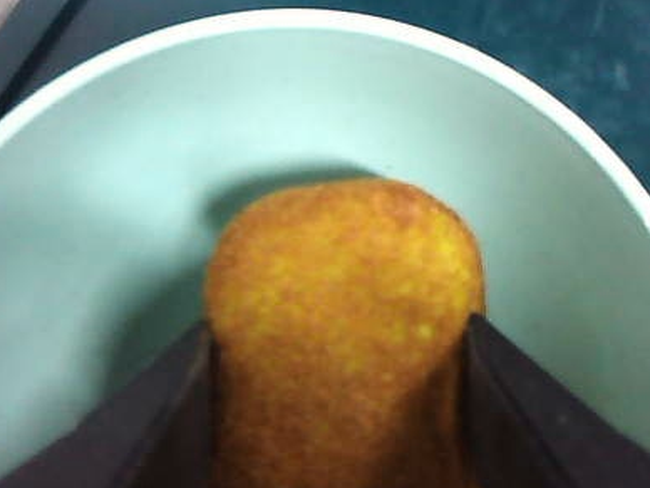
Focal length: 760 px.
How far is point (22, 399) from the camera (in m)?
0.135
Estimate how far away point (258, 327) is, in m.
0.108
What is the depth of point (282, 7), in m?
0.186
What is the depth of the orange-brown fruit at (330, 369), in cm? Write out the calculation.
True span ≈ 3.5 cm
Opposite edges: (217, 368), (460, 372)
Span in pixels = sqrt((460 - 217)^2 + (372 - 368)^2) = 243 px
Distance from the camera = focal length * true span / span in pixels = 760 * 3.5 / 243 = 10.9 cm
